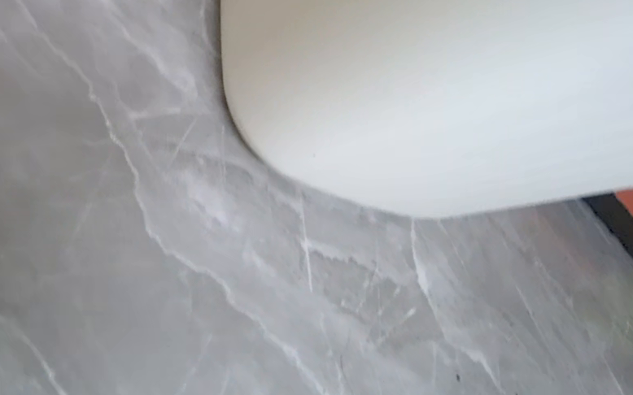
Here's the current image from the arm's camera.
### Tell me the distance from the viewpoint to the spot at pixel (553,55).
It's roughly 0.188m from the lens.

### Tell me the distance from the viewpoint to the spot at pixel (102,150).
It's roughly 0.223m from the lens.

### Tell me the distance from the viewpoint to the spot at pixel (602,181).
It's roughly 0.278m from the lens.

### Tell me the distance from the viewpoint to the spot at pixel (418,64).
It's roughly 0.206m from the lens.

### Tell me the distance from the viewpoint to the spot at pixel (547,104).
It's roughly 0.208m from the lens.

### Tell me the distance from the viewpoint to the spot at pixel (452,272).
It's roughly 0.394m from the lens.

